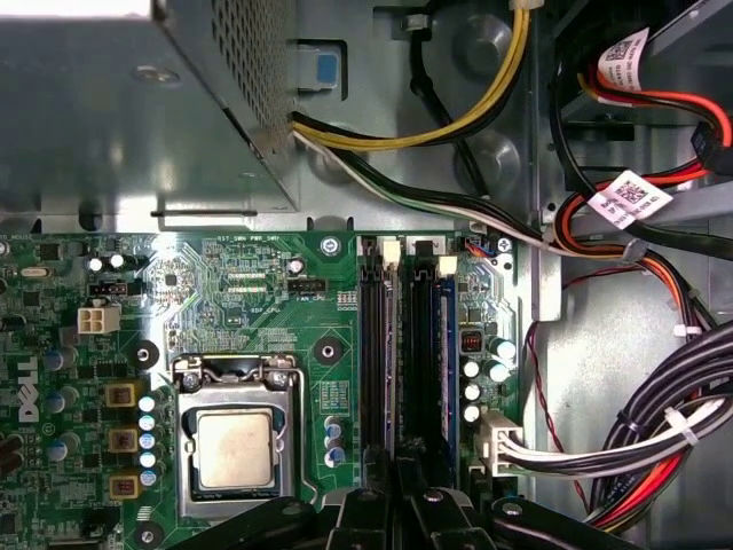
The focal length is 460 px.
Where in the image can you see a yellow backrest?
no yellow backrest in view
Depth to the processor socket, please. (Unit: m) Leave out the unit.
0.182
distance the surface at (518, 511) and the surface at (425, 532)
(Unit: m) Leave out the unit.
0.022
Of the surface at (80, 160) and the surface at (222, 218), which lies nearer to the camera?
surface at (80, 160)
